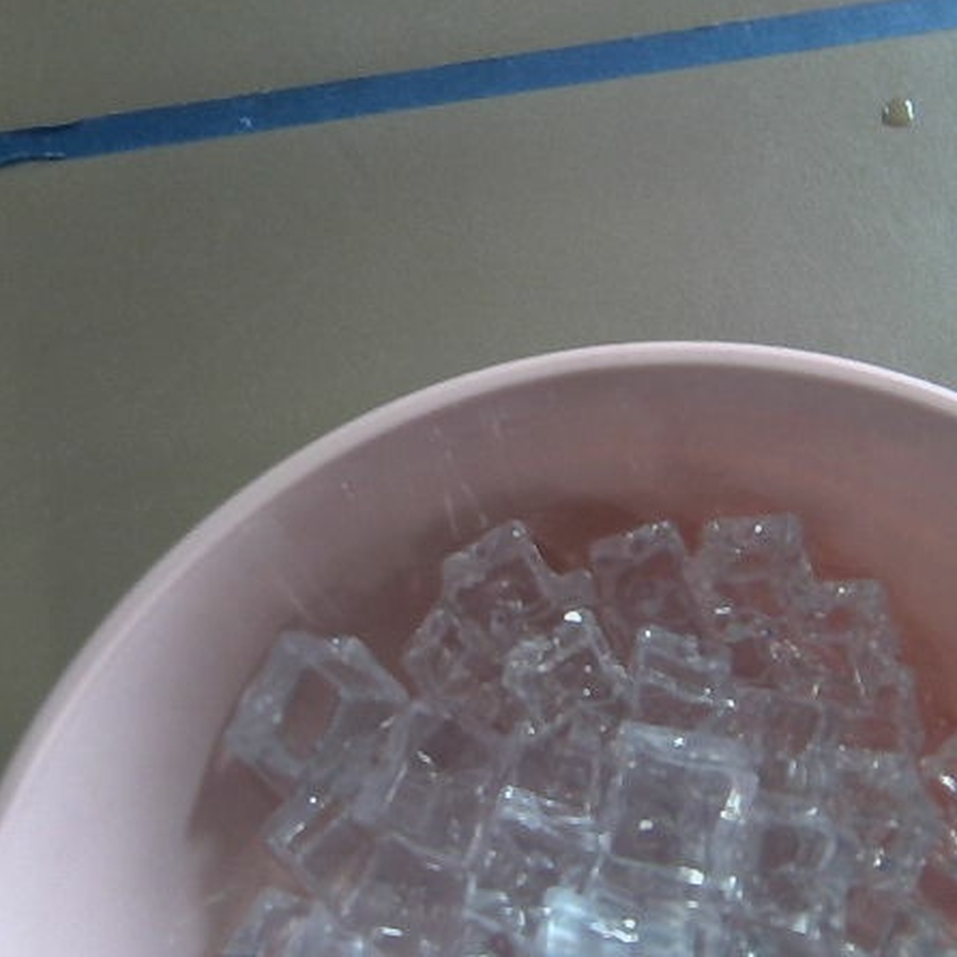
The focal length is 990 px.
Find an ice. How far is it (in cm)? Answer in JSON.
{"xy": [318, 694], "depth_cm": 18.9}
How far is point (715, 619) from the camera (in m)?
0.20
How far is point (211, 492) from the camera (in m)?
0.24
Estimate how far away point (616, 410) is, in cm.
15.4
